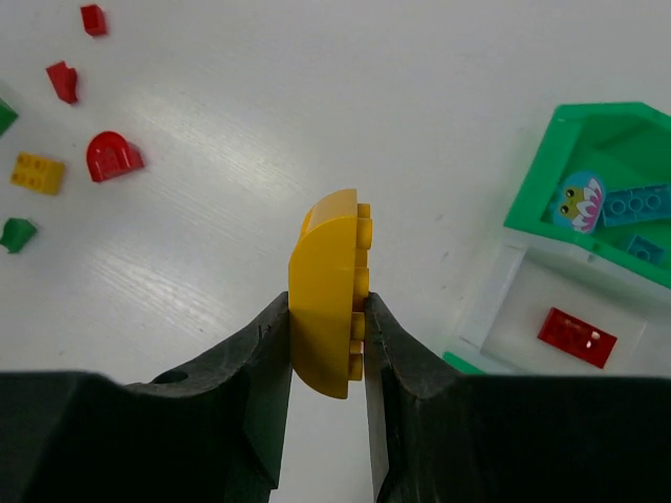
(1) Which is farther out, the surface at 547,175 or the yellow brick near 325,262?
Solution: The surface at 547,175 is more distant.
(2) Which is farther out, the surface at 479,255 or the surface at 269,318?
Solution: The surface at 479,255 is more distant.
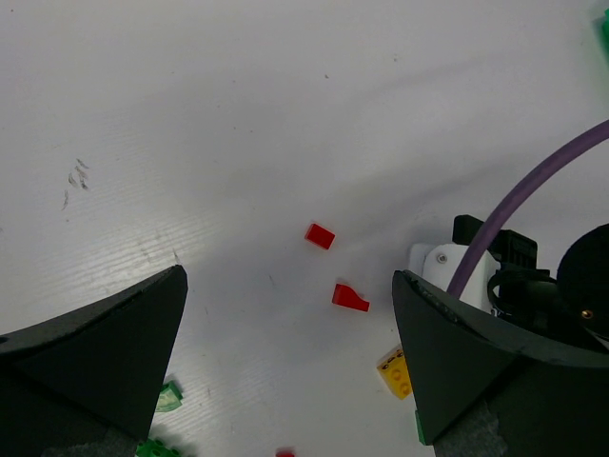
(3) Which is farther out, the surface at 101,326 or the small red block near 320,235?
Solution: The small red block near 320,235 is more distant.
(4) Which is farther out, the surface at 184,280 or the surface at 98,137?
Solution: The surface at 98,137 is more distant.
